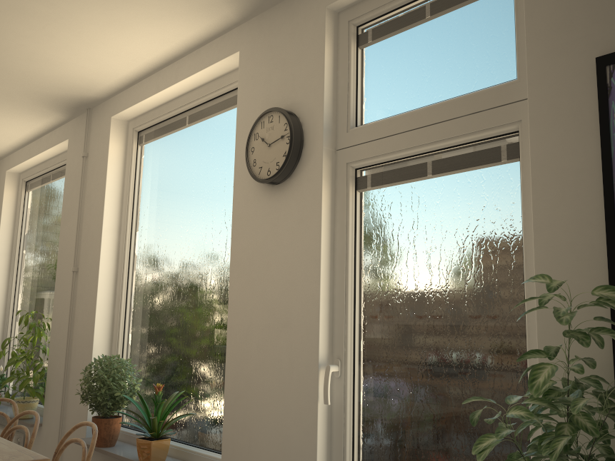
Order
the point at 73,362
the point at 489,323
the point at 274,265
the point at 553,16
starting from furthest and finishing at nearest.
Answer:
the point at 73,362 > the point at 274,265 > the point at 489,323 > the point at 553,16

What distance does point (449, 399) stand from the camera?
2.32 meters

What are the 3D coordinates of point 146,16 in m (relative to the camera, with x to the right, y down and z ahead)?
(-0.86, -1.14, 3.37)

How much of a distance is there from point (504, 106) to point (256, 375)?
1.63m

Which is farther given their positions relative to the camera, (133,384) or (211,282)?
(133,384)

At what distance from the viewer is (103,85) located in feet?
14.3

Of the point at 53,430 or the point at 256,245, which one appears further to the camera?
the point at 53,430

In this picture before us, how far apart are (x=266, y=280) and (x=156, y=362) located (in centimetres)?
138

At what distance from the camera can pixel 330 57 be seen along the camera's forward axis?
115 inches

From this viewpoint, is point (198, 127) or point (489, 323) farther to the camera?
point (198, 127)

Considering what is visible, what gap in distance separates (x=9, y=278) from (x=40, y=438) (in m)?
2.00

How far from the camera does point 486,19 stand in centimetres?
240

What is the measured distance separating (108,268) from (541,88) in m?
3.28

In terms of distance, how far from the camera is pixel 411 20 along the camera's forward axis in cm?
268

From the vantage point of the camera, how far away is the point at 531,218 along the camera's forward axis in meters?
2.12

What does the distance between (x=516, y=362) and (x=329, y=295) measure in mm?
880

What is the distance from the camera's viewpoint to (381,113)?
2.74 metres

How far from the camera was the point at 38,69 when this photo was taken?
4.11 meters

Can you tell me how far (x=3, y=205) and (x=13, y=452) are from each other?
4.26m

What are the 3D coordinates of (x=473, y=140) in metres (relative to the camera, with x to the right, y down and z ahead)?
(0.62, -0.34, 2.36)

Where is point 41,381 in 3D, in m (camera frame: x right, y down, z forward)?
(-2.15, 1.22, 5.13)

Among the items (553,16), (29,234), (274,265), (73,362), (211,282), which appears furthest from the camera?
(29,234)

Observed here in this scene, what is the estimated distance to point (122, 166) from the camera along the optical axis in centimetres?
457
